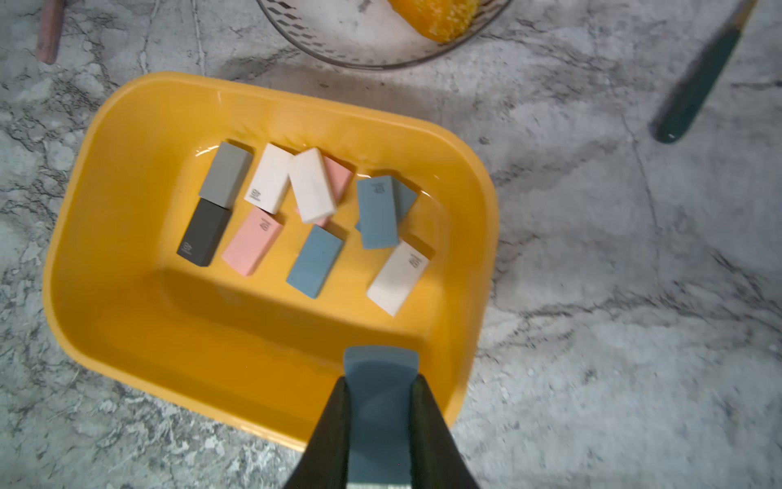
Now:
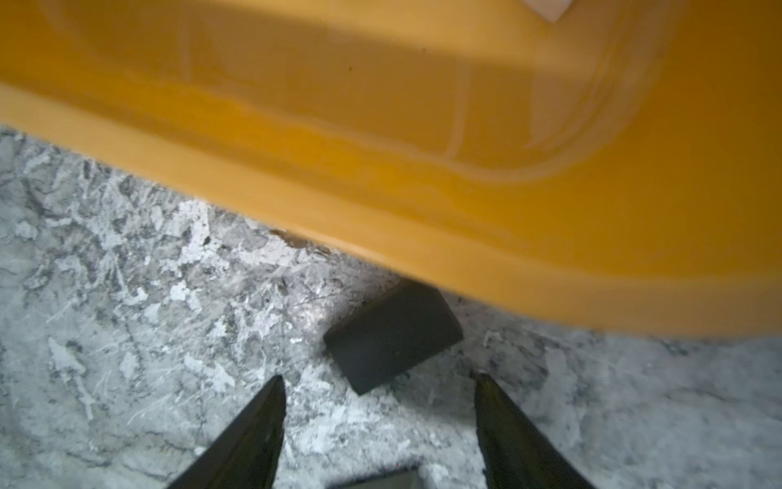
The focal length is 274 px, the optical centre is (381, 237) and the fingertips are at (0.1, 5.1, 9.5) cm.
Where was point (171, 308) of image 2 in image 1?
[204, 454]
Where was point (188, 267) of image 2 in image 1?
[218, 426]
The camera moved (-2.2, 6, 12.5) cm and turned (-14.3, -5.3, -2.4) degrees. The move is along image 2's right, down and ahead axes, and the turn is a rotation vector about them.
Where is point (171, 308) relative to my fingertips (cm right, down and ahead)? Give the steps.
Match in image 1: (204, 454)
Lens distortion: small
Without the rotation = (204, 454) rotated by (14.3, 5.3, 2.4) degrees = (253, 347)
Disparity in x = 253 − 171 = 82 px
Pixels from centre = 253 − 381 = -128 px
Depth = (focal length × move right − pixels from centre × move ahead) / disparity = (274 × (-2.2) − (-128) × 12.5) / 82 = (-602.8 − (-1600)) / 82 = 997.2 / 82 = 12.2 cm
Right of the camera ≈ -9.4 cm
Down from the camera ≈ 2.9 cm
From the fingertips = (right, down, depth) − fingertips = (-9.4, 2.9, 12.2) − (0.1, 5.1, 9.5) = (-9.5, -2.2, 2.7) cm
Between the fingers? no
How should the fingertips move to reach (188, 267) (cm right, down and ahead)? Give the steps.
Match in image 1: (218, 426)
Lens distortion: small
Without the rotation = (218, 426) rotated by (14.3, 5.3, 2.4) degrees = (262, 327)
Disparity in x = 262 − 188 = 74 px
Pixels from centre = 262 − 381 = -119 px
Depth = (focal length × move right − pixels from centre × move ahead) / disparity = (274 × (-2.2) − (-119) × 12.5) / 74 = (-602.8 − (-1487.5)) / 74 = 884.7 / 74 = 12.0 cm
Right of the camera = (x − centre x) × depth / focal length = (188 − 381) × 12.0 / 274 = -8.5 cm
Down from the camera = (y − centre y) × depth / focal length = (267 − 237) × 12.0 / 274 = 1.3 cm
From the fingertips = (right, down, depth) − fingertips = (-8.5, 1.3, 12.0) − (0.1, 5.1, 9.5) = (-8.6, -3.8, 2.5) cm
Between the fingers? no
